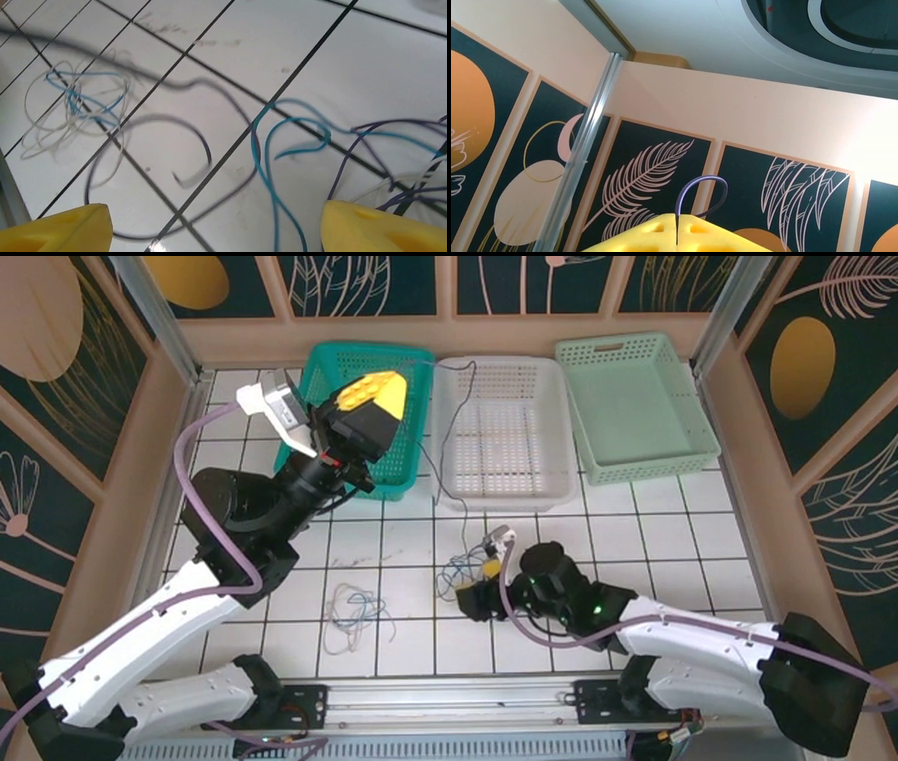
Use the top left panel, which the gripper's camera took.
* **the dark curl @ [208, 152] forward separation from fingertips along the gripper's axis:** 110 millimeters.
